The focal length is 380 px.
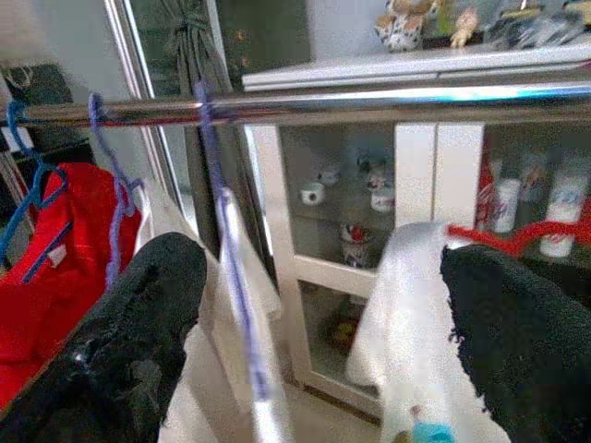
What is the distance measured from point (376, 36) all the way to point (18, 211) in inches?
33.66

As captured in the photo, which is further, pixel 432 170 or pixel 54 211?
pixel 432 170

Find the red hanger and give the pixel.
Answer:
[517,235]

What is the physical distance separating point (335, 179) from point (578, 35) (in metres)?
0.535

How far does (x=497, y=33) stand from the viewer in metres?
0.532

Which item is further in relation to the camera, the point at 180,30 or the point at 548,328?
the point at 180,30

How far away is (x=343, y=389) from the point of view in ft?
3.379

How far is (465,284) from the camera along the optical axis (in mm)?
91

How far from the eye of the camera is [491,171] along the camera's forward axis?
61.0 cm

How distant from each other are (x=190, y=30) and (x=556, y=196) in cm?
107.1

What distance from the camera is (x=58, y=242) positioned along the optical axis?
437mm

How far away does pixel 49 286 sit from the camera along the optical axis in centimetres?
37.4

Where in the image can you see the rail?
(369, 103)

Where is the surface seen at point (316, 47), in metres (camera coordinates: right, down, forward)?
(0.067, -0.477, 1.052)

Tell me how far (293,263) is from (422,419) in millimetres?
527

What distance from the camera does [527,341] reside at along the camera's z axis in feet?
0.231

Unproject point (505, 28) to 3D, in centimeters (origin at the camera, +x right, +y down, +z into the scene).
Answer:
(29.2, -25.9, 51.2)

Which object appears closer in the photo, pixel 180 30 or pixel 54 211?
pixel 54 211

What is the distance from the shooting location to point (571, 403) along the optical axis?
2.37 inches
